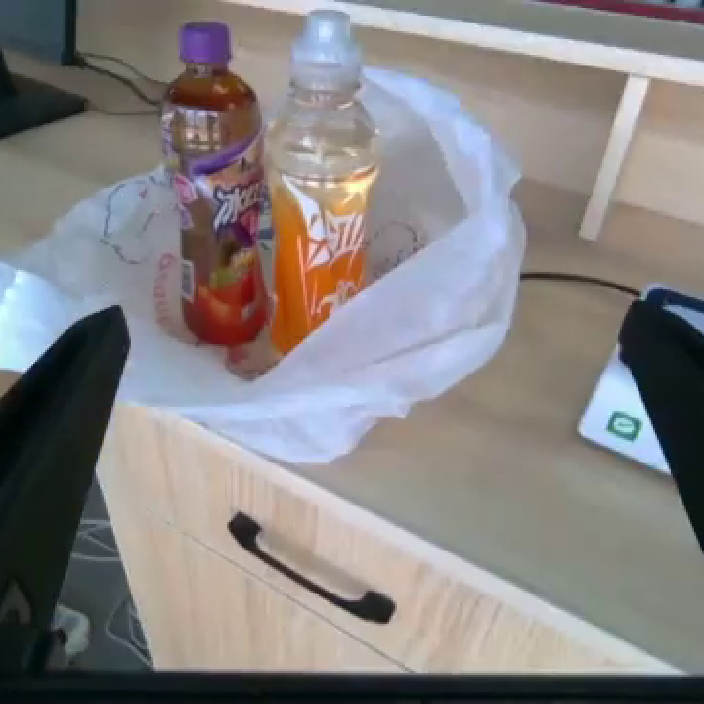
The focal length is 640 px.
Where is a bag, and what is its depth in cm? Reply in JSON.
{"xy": [415, 333], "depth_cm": 31.9}
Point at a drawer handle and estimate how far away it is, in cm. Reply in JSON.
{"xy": [370, 607], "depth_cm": 39.5}
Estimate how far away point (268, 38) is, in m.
0.769
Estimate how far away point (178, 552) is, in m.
0.531
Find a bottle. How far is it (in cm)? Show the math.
Position in the image: (323, 135)
Endpoints: (269, 182), (374, 180)
Apparent size = √((374 - 269)² + (182 - 180)²) = 105 px
True size ≈ 5.6 cm
Depth = focal length · true size / apparent size = 640 · 5.6 / 105 = 34.1 cm
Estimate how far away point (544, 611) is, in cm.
31.9
